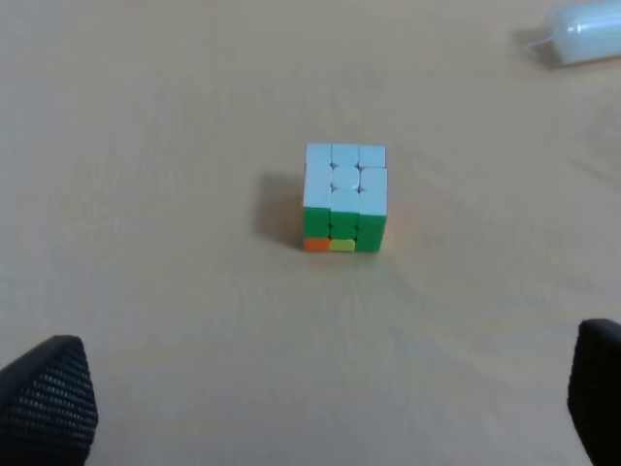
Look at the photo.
Q1. Where in the image can you see the puzzle cube?
A1. x=344, y=200

